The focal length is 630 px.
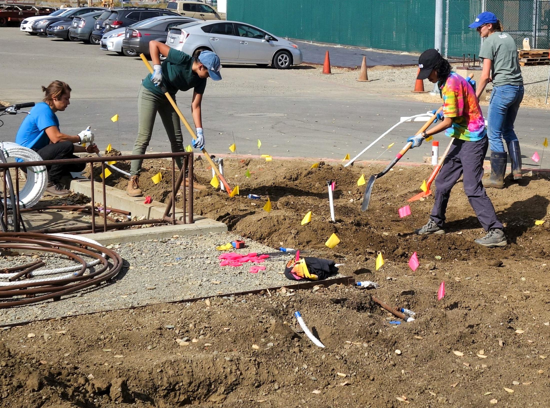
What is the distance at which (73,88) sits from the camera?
17.1 metres

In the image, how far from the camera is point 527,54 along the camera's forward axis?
21.2 metres

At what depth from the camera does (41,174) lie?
21.4ft

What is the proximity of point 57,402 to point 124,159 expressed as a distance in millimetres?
3084

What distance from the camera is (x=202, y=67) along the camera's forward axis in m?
6.66

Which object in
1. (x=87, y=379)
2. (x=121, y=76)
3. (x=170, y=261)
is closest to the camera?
(x=87, y=379)

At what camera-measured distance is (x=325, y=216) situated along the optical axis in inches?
272

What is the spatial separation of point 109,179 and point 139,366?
5.07 m

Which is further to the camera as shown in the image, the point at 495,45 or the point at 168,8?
the point at 168,8

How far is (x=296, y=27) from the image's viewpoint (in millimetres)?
37969

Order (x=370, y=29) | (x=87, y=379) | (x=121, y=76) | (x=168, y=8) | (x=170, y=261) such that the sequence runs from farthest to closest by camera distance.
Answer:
(x=168, y=8), (x=370, y=29), (x=121, y=76), (x=170, y=261), (x=87, y=379)

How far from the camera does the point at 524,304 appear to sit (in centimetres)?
481

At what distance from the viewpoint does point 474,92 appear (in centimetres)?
591

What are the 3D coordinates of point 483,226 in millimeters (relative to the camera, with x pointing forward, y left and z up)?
(6078, -2010, -219)

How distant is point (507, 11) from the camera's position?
1048 inches

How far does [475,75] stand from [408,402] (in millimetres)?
13792

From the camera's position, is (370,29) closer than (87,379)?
No

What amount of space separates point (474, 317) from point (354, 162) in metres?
4.80

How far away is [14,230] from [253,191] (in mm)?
3044

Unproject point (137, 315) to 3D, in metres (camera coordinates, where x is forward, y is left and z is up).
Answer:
(4.25, 0.92, -0.75)

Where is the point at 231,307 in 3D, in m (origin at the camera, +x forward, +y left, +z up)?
(4.41, 0.30, -0.72)

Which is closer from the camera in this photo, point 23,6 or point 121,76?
point 121,76

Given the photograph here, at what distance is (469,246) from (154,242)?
299 cm
